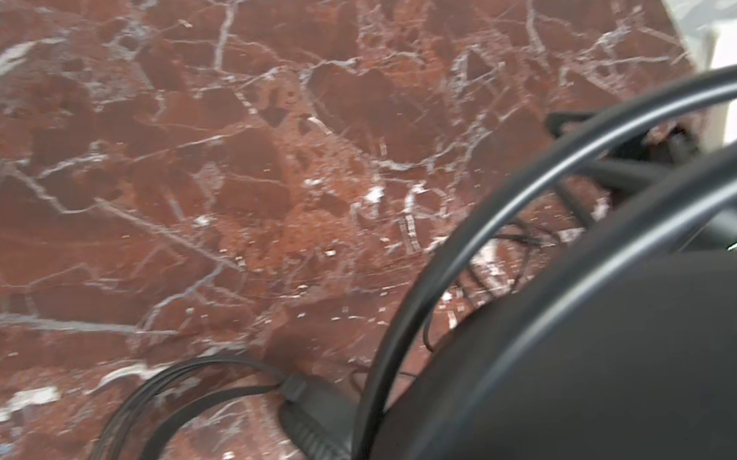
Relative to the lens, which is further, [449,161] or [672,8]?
[672,8]

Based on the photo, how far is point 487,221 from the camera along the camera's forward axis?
0.278 feet

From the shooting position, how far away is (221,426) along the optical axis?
14.92 inches

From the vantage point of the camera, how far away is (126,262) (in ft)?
1.29

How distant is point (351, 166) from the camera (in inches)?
19.00

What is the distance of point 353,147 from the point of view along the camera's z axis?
0.49 m

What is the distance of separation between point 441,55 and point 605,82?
246mm

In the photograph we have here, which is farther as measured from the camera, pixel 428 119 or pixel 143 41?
pixel 428 119

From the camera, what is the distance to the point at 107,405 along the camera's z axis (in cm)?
36.1

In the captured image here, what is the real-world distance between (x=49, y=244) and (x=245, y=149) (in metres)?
0.19

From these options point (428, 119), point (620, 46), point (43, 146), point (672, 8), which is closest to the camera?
point (43, 146)

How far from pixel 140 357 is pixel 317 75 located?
1.048ft

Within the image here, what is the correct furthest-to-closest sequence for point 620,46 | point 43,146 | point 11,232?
point 620,46, point 43,146, point 11,232

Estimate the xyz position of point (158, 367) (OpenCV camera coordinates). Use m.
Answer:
(-0.179, 0.110, 0.379)

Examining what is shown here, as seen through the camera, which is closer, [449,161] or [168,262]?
[168,262]

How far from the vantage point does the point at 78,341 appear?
0.37 meters

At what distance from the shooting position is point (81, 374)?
36.2 centimetres

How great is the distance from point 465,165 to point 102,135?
1.231ft

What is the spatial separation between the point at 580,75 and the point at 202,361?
1.900 feet

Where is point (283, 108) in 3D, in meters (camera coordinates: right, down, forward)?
(-0.090, -0.120, 0.479)

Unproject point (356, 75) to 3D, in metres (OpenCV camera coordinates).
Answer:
(-0.014, -0.165, 0.517)

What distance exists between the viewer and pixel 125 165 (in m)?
0.42

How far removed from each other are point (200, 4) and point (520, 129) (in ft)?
1.29
